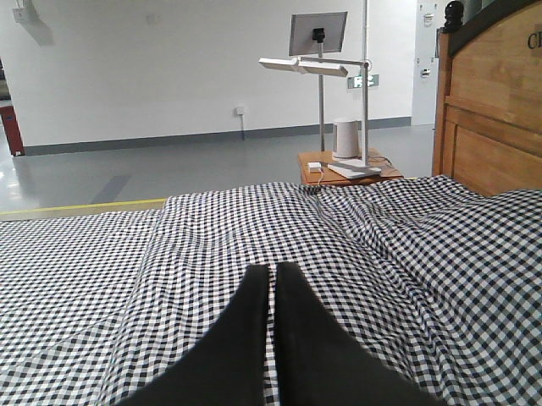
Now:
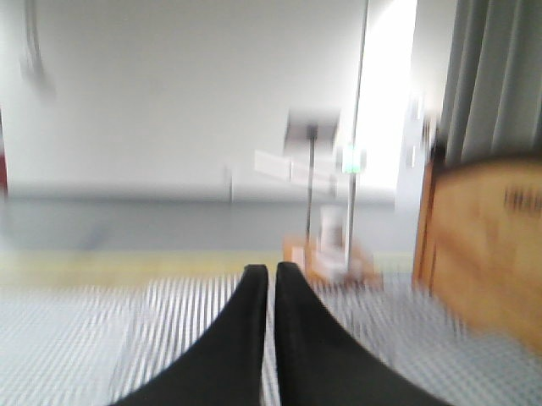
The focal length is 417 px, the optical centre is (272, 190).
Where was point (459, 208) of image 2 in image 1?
[479, 73]
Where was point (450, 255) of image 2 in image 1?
[472, 126]
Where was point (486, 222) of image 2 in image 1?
[509, 76]
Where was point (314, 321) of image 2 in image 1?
on the gripper
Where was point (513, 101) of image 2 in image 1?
out of view
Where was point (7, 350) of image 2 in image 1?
[33, 255]
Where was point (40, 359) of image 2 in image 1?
[67, 259]
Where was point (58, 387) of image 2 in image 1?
[86, 277]
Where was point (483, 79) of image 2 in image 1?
out of view
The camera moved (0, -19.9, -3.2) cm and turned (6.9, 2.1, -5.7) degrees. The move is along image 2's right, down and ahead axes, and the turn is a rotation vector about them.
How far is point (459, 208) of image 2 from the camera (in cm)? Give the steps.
In image 1: (479, 73)
Lens distortion: small
Without the rotation = (479, 73) rotated by (-6.9, -2.1, 5.7) degrees = (464, 146)
Shift in y = 146 - 208 = -62 px
Pixels from centre = 146 - 190 = -44 px
Depth = (focal length * move down - pixels from centre * move ahead) / shift = (417 * (-19.9) - (-44) * (-3.2)) / (-62) = (-8298.3 - 140.8) / (-62) = -8439.1 / (-62) = 136.1 cm
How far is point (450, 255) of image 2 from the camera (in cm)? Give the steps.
In image 1: (472, 126)
Lens distortion: small
Without the rotation = (472, 126) rotated by (-6.9, -2.1, 5.7) degrees = (455, 196)
Shift in y = 196 - 255 = -59 px
Pixels from centre = 196 - 190 = 6 px
Depth = (focal length * move down - pixels from centre * move ahead) / shift = (417 * (-19.9) - 6 * (-3.2)) / (-59) = (-8298.3 - (-19.2)) / (-59) = -8279.1 / (-59) = 140.3 cm
